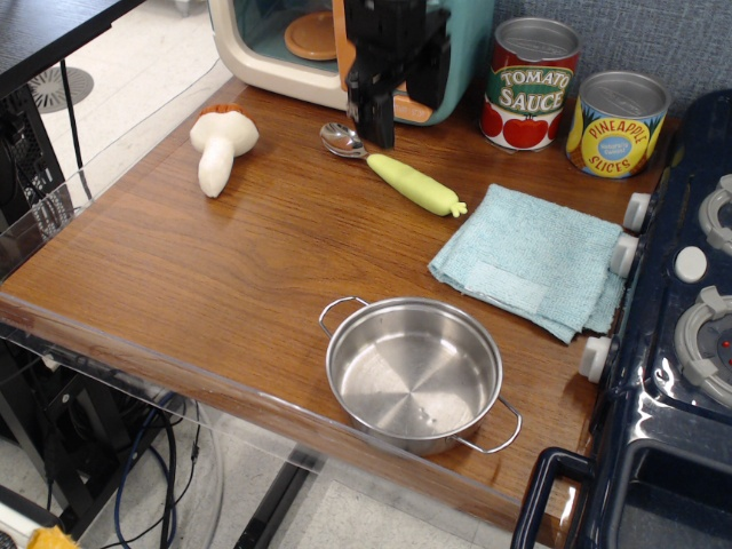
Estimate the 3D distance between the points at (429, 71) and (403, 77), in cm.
3.4
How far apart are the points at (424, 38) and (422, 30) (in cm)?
0.8
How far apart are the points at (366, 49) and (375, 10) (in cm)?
2.9
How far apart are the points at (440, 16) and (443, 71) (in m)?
0.036
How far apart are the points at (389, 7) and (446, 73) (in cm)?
8.6
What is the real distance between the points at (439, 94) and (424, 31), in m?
0.062
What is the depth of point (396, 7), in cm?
41.8
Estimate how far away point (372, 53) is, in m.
0.451
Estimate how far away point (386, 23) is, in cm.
43.2
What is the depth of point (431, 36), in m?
0.461
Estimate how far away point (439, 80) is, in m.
0.492
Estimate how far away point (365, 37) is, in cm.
45.2
